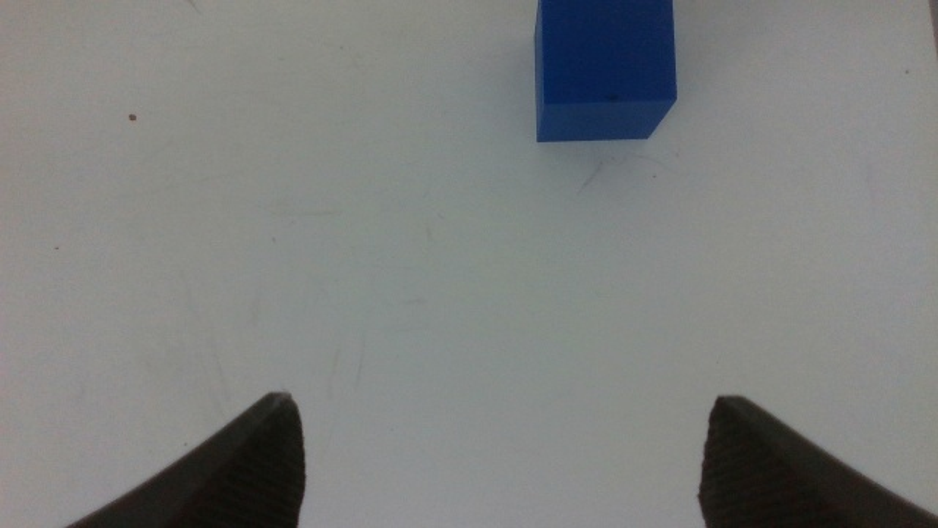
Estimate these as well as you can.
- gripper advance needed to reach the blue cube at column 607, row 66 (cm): 16
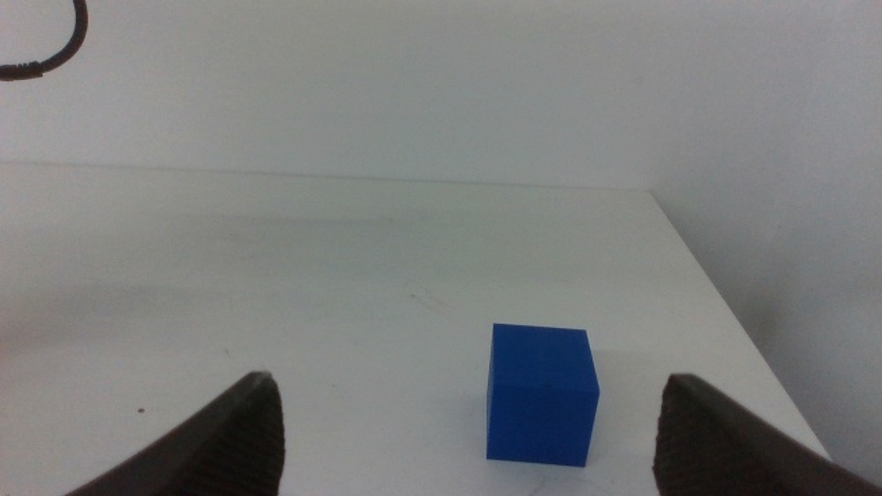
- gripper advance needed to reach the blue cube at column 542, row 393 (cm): 15
